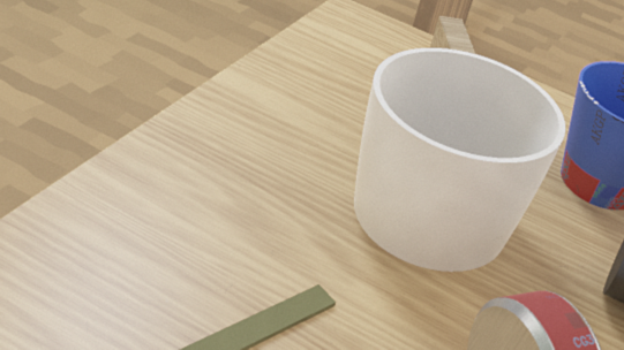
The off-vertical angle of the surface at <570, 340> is 76°.
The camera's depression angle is 38°.
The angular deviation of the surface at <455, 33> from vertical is 90°.
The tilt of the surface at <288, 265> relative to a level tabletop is 0°.
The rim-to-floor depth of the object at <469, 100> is 93 millimetres.
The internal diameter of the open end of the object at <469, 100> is 119 millimetres.
